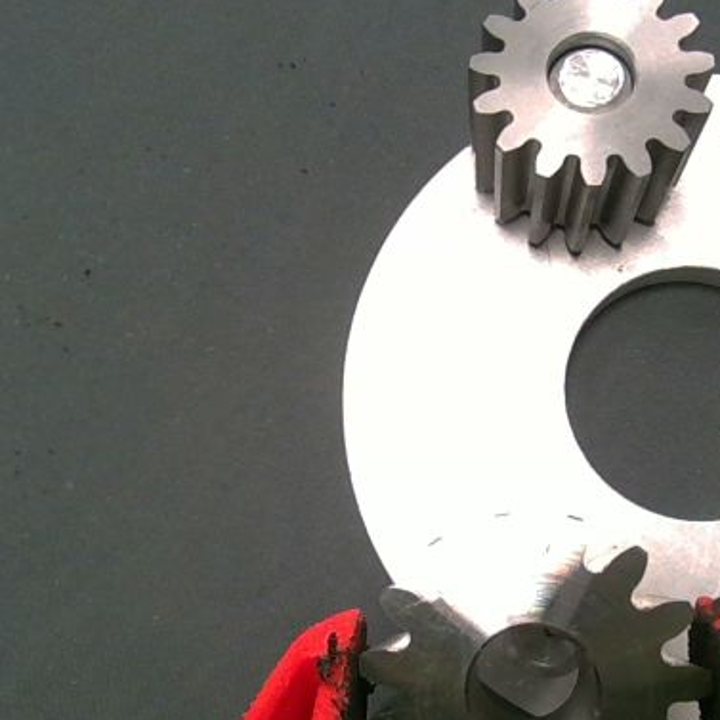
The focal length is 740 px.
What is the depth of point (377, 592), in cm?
14.3
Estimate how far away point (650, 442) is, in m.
0.148
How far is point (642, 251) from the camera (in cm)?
14.9
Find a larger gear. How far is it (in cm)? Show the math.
Pixel: (592, 107)
Opposite edges: (472, 123), (701, 123)
Size in the image = 701 − 472 = 229 px
Real size ≈ 4.0 cm
Distance = focal length × real size ÷ size in the image = 740 × 4.0 ÷ 229 = 12.9 cm
